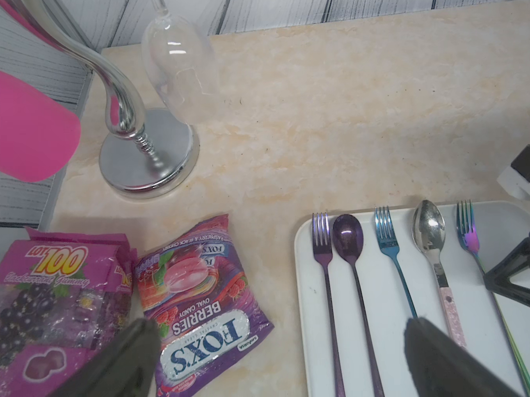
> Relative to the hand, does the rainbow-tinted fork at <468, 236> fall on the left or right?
Right
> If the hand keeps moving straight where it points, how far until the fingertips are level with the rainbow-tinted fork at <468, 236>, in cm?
About 18.9 cm
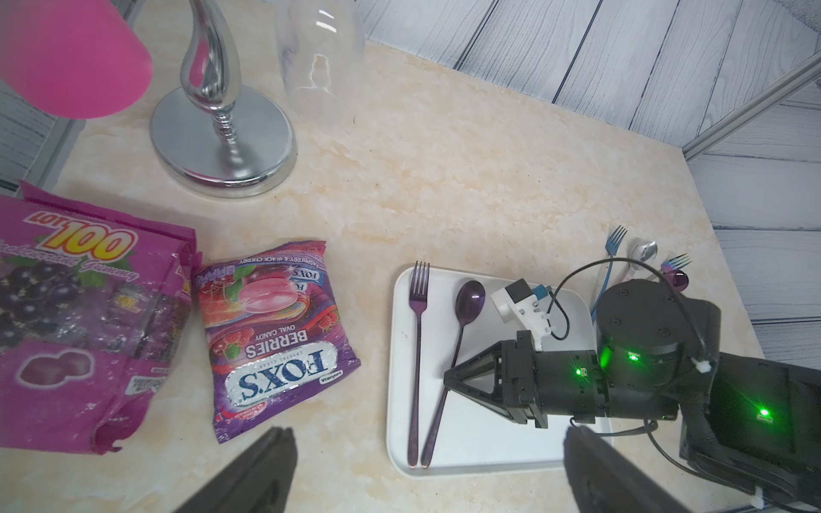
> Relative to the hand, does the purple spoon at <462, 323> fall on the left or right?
Right
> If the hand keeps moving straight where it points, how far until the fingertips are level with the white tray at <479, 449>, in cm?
About 14.1 cm
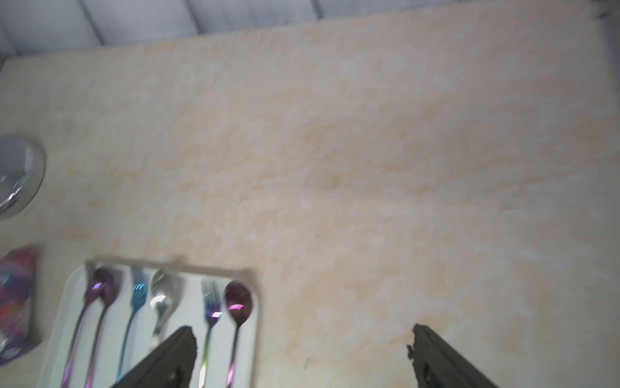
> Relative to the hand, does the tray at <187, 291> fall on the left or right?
Left
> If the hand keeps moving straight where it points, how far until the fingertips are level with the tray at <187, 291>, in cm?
About 15.5 cm
